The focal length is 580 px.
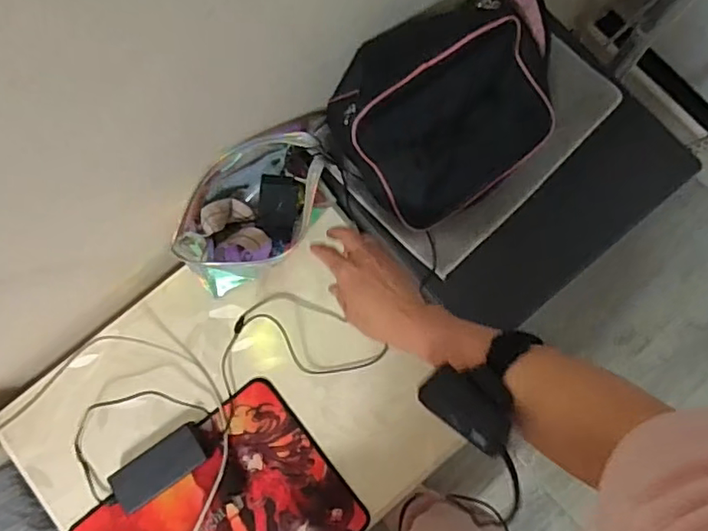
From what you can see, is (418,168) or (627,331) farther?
(627,331)

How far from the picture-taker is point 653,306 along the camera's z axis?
49.60 inches

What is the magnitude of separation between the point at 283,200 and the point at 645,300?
91.9 cm

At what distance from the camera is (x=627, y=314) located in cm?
128.1

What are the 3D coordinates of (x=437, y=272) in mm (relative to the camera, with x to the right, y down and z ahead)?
(106, 9, 732)

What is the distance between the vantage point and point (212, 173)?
0.695 metres

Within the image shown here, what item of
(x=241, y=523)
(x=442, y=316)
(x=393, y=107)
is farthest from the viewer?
(x=241, y=523)

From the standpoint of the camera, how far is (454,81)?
2.059ft

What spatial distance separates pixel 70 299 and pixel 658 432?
713 millimetres

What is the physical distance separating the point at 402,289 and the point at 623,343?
0.946 metres

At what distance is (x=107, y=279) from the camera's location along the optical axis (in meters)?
0.758

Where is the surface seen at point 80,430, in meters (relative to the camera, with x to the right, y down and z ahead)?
(-0.354, 0.213, 0.749)

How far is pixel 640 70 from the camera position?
1248 mm

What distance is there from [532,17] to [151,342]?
0.616 meters

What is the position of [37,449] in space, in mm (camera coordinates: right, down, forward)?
(-409, 238, 750)

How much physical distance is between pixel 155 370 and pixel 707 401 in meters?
1.096

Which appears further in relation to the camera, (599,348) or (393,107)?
(599,348)

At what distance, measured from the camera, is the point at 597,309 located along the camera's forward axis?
4.272ft

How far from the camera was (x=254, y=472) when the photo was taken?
0.730 metres

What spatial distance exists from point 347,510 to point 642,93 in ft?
3.473

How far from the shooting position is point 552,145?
752mm

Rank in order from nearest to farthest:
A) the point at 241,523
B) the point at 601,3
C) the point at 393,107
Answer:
1. the point at 393,107
2. the point at 241,523
3. the point at 601,3
